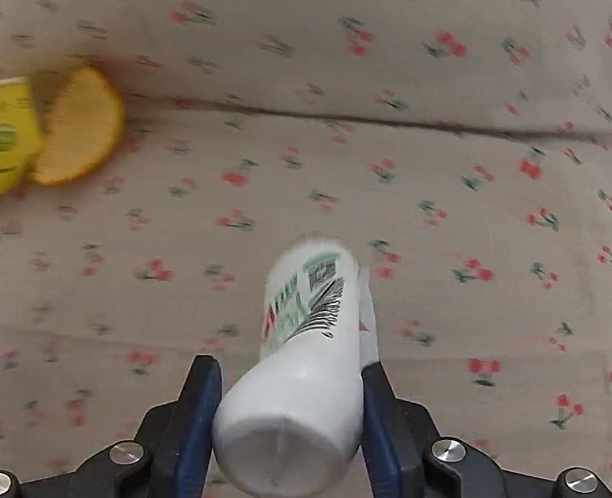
How far apart are pixel (102, 415) and the white plastic bottle at (300, 361) in real space, point to point?
Approximately 137mm.

Depth check: is the white plastic bottle at (300, 361) in front of pixel (320, 100) from the camera's point of view? (yes/no)
Yes.

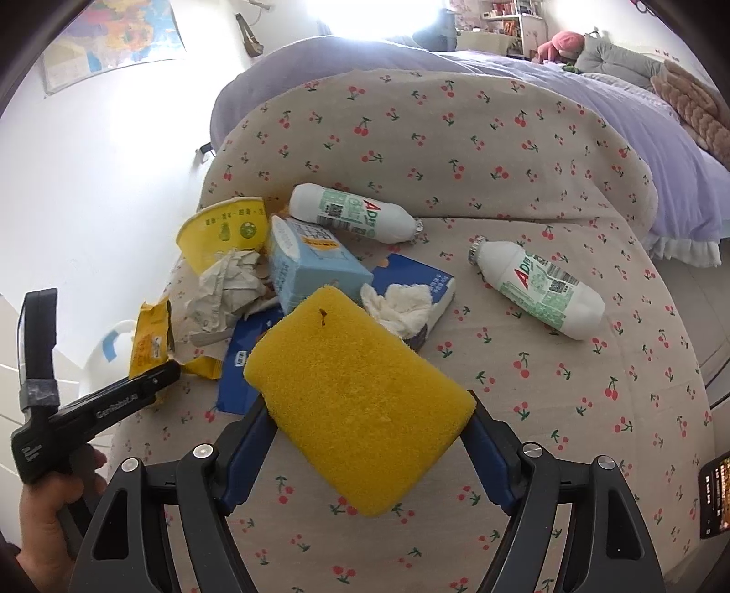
How far apart are pixel (575, 194) and the sponge at (360, 402) in real space, point to point?
Approximately 309mm.

Depth check: is pixel (379, 181) in front of the sponge at (360, 402) from the camera's point of view? (yes/no)
No.

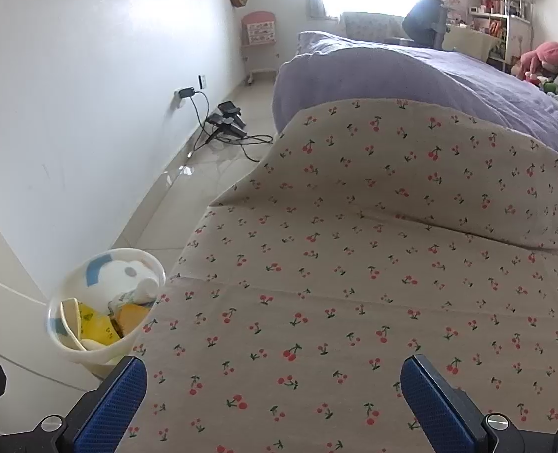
How far apart are pixel (497, 91) and the worktop at (372, 319) in real space, point to point?
Approximately 595mm.

Depth check: is the worktop at (372, 319) in front of pixel (72, 252) from the camera's point of view? (yes/no)
Yes.

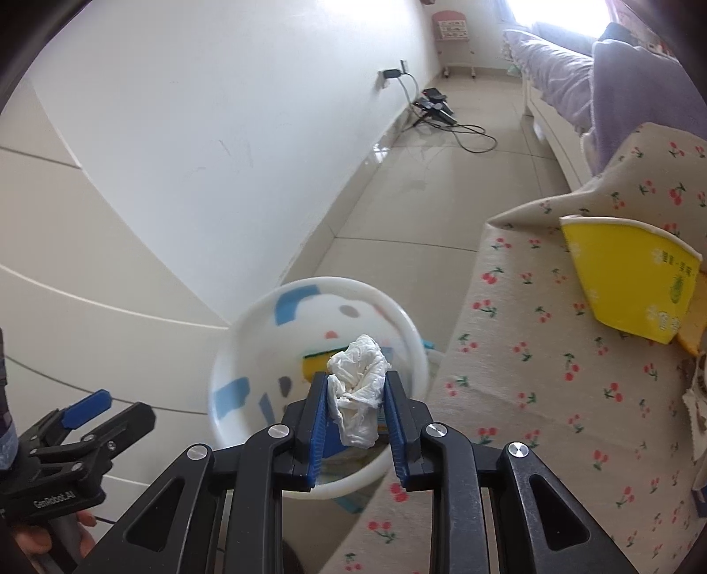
How far apart are the cherry-print tablecloth at (530, 353) and the crumpled tissue at (358, 389) in real space, point to point?
Approximately 114mm.

Depth check: is the crumpled tissue at (358, 389) in front of the cherry-print tablecloth at (530, 353) from the camera's point of view? (yes/no)
Yes.

